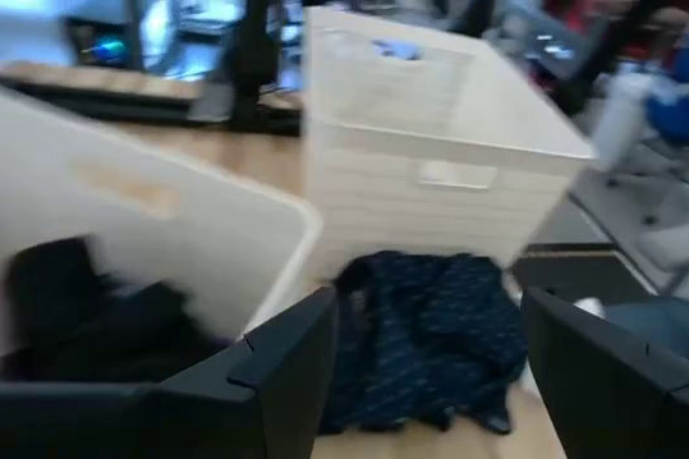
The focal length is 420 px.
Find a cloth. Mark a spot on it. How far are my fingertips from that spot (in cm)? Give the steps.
Where the fingertips would meet: pixel (426, 304), depth ≈ 11.0 cm
Cloth: pixel (431, 350), depth ≈ 40.7 cm
Forward = object depth - fingertip depth = 40.7 - 11.0 = 29.7 cm
Right of the fingertips ≈ 3.2 cm
Down from the fingertips ≈ 9.7 cm
Total distance = √(forward² + right² + down²) = √(29.7² + 3.2² + 9.7²) = 31.4 cm
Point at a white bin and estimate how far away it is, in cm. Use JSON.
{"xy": [445, 151], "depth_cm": 40.4}
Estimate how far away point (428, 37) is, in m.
0.68
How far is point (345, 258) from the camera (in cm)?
50.6
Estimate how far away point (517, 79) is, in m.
0.59
